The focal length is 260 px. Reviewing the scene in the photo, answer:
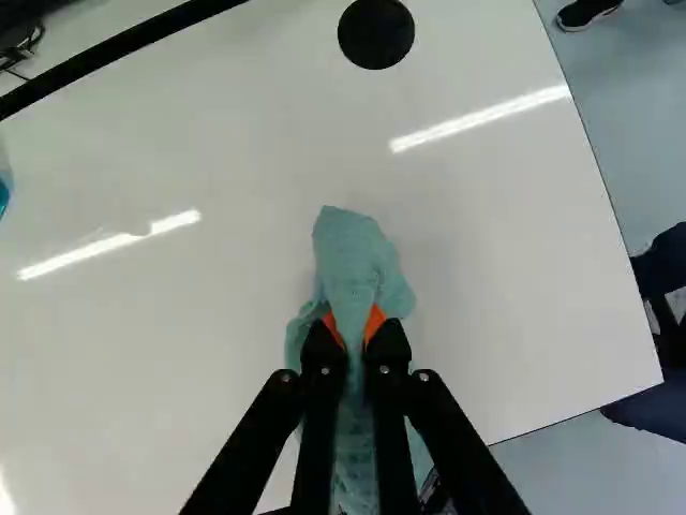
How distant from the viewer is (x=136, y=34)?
30.9 cm

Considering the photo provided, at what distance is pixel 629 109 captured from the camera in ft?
3.31

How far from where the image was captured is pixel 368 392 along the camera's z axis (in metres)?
0.12

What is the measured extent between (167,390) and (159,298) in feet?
0.37

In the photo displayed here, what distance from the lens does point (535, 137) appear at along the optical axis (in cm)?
29.5

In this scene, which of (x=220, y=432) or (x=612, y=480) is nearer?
(x=220, y=432)

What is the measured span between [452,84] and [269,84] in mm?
217

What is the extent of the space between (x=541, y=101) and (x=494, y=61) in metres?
0.07

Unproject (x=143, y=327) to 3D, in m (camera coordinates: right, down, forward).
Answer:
(-0.259, 0.075, 0.312)

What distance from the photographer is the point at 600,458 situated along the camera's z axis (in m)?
1.05

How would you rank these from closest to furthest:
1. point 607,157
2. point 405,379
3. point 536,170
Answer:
point 405,379
point 536,170
point 607,157

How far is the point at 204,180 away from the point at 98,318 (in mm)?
220

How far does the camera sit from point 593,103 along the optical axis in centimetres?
101.4

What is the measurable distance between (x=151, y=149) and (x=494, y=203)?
421mm

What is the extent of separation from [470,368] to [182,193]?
0.41 metres

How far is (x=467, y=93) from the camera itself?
29.6cm

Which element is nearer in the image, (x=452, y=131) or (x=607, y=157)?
(x=452, y=131)

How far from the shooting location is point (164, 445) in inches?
12.30

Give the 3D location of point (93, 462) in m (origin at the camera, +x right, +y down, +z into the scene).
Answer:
(-0.335, 0.253, 0.314)

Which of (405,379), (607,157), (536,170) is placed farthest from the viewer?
(607,157)

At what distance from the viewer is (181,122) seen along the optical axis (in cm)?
31.0

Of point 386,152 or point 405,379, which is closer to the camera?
point 405,379

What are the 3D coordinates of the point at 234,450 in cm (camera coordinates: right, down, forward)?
(-4.3, 6.6, 9.2)
